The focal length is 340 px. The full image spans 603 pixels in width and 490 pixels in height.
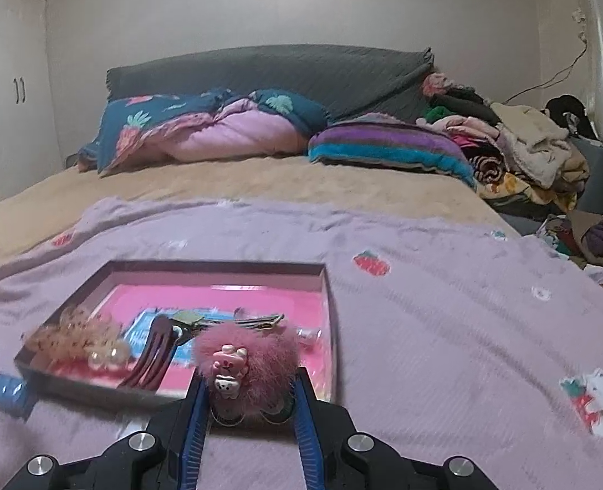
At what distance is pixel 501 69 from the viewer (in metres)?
1.755

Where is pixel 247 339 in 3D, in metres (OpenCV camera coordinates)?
(-0.018, 0.031, 0.108)

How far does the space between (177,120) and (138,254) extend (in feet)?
3.036

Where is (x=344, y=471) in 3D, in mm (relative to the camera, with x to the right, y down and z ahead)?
(12, 50, 64)

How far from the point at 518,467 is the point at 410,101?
206.3 cm

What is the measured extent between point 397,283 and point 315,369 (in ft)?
0.640

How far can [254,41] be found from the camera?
2011 millimetres

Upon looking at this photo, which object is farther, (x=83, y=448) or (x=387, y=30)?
(x=387, y=30)

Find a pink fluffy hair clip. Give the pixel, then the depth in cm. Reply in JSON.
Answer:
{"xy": [248, 356], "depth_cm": 10.4}

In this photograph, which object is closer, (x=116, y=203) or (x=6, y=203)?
(x=116, y=203)

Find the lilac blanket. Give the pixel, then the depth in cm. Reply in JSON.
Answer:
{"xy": [448, 345], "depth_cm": 32.9}

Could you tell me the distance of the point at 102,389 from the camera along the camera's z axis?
0.727 feet

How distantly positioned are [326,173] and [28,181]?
2.437 metres

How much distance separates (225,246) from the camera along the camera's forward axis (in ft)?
1.765

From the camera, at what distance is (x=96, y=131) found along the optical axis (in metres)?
2.314

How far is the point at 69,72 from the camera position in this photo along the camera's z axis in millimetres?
2081

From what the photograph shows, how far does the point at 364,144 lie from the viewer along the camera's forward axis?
119.0 centimetres

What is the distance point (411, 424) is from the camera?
241mm

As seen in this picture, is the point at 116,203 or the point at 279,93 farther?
the point at 279,93
